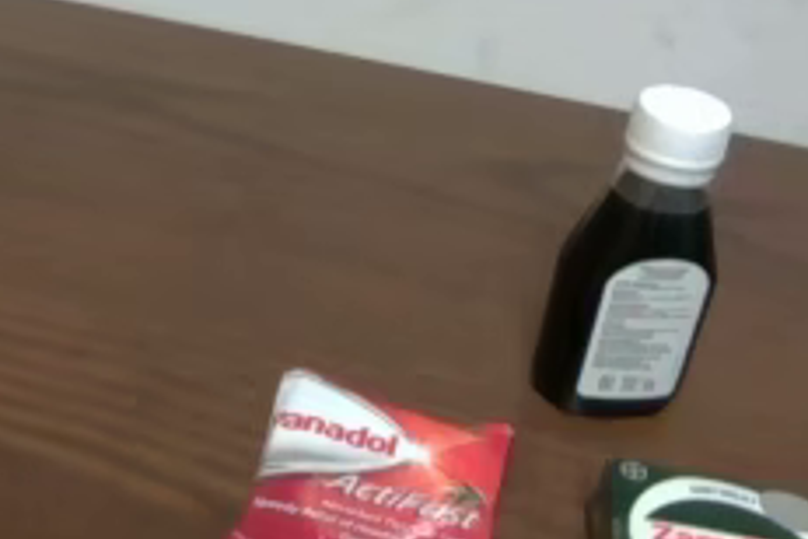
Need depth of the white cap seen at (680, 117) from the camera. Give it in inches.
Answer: Its depth is about 13.2 in.
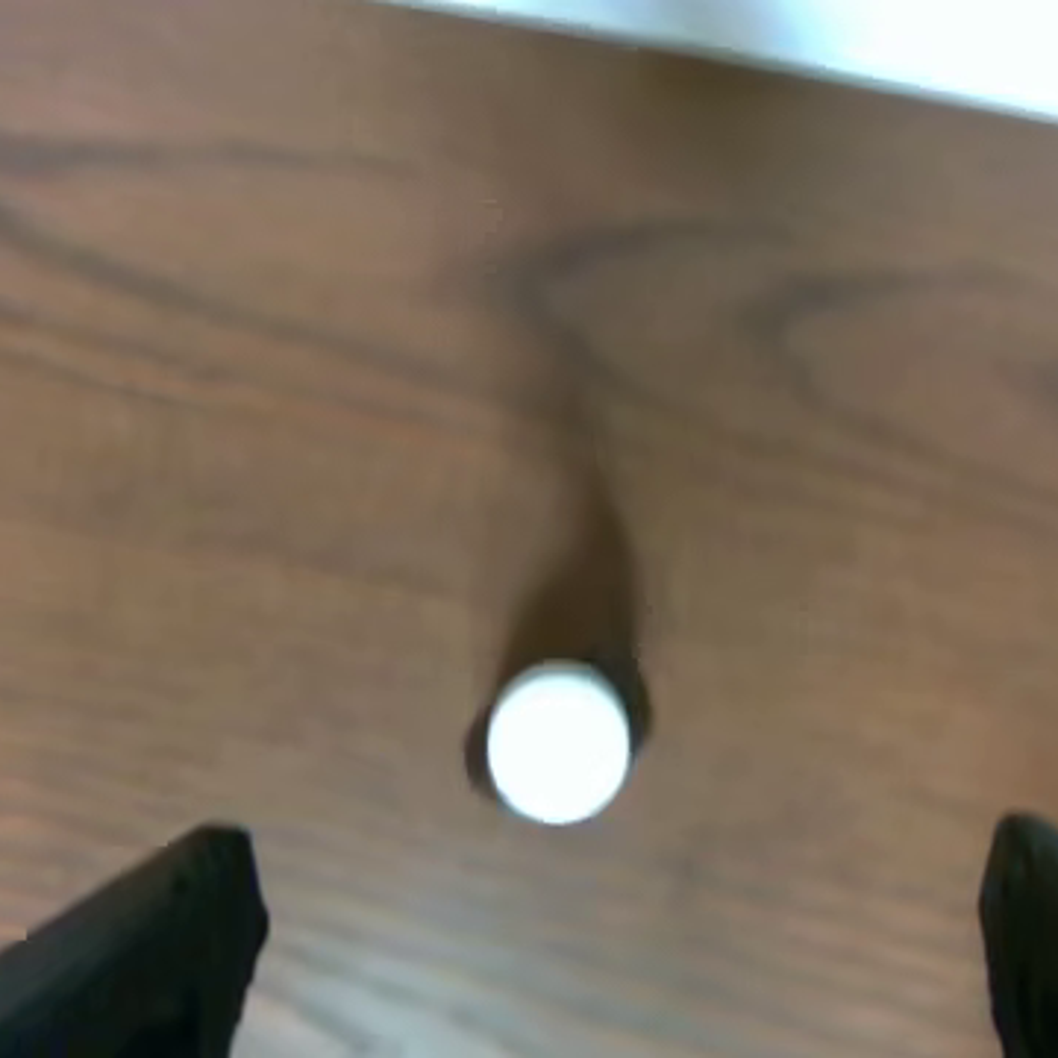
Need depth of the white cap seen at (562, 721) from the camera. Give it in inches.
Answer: Its depth is about 7.9 in.
